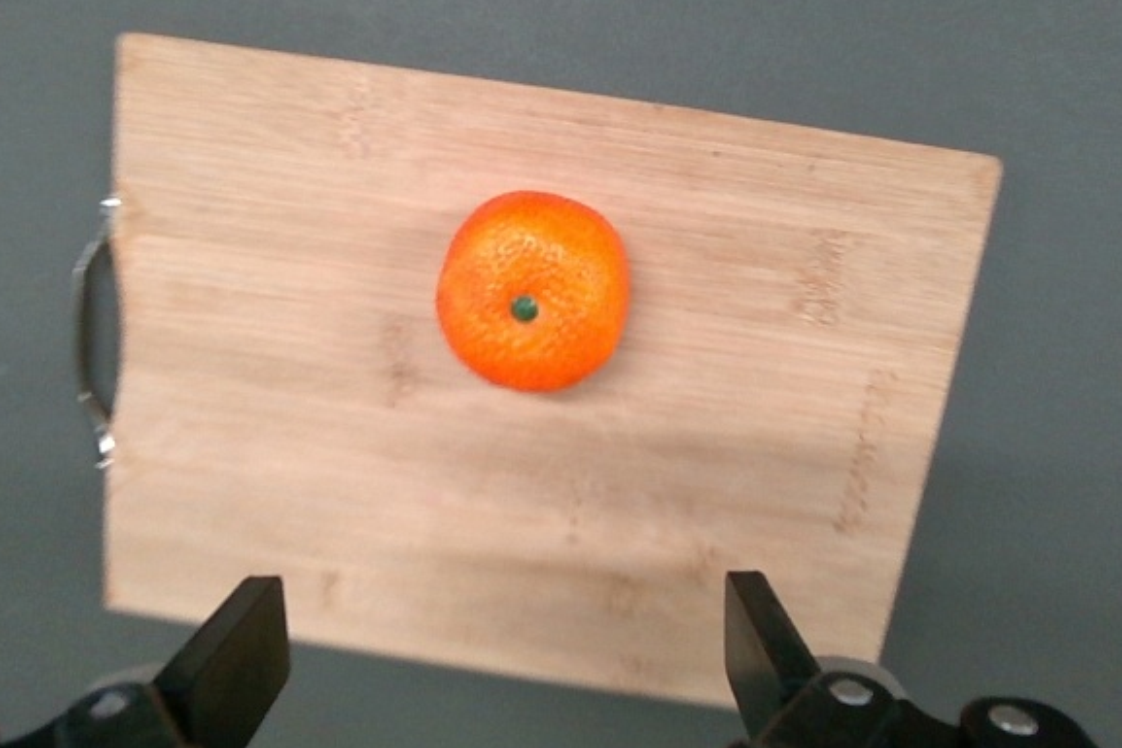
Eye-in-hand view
Width of the orange please. Report lengths in centimetres. Leave out the unit. 6.1
